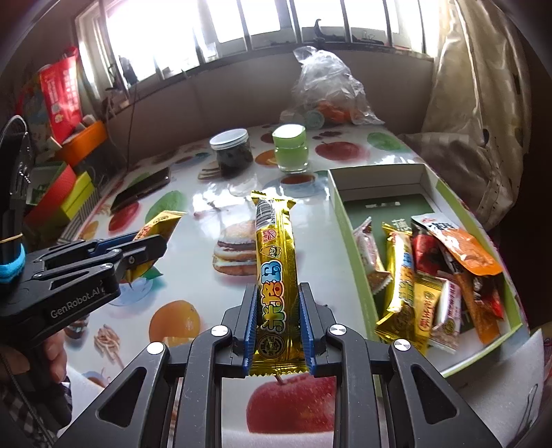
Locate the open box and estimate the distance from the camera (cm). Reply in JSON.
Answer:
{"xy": [345, 220], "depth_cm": 19.2}

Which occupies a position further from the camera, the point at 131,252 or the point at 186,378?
the point at 131,252

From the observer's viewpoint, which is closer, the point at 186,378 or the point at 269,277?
the point at 186,378

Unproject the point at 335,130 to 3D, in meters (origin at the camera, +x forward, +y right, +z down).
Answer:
(0.424, 0.136, -0.236)

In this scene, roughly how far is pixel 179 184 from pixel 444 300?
0.434m

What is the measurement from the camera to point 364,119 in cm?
37.3

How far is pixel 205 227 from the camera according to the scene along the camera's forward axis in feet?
0.885

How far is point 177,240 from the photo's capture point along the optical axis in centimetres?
26.4

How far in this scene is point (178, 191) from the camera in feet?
1.163

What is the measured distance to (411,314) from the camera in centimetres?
11.7

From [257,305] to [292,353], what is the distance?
1.22 inches

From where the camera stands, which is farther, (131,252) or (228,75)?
(228,75)

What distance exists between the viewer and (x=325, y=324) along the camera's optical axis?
0.083 m

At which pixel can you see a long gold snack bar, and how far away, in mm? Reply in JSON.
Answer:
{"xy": [276, 275], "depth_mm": 112}

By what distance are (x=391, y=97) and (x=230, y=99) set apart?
18.70 inches

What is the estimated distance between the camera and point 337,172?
24.5cm

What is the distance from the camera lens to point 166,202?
0.337 m

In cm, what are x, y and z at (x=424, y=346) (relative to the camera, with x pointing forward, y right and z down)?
(11.3, 11.2, 8.4)

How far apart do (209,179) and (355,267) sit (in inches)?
11.52
